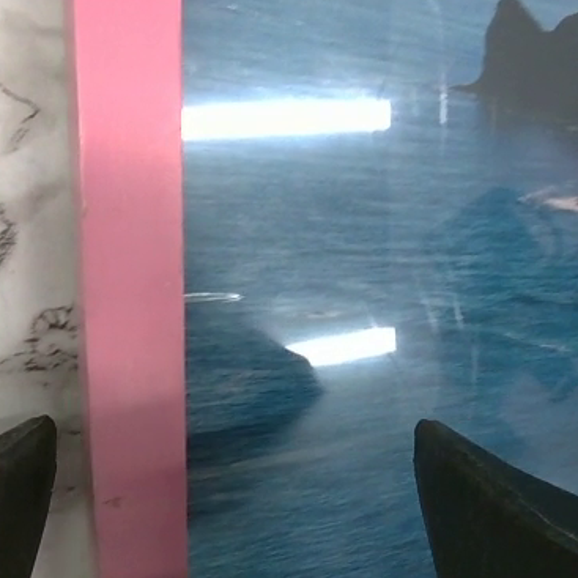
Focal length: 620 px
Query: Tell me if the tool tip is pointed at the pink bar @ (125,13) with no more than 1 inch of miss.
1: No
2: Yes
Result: 1
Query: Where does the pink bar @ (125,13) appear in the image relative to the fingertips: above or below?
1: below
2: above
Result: 2
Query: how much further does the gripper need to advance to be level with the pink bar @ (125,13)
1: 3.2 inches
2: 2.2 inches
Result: 2
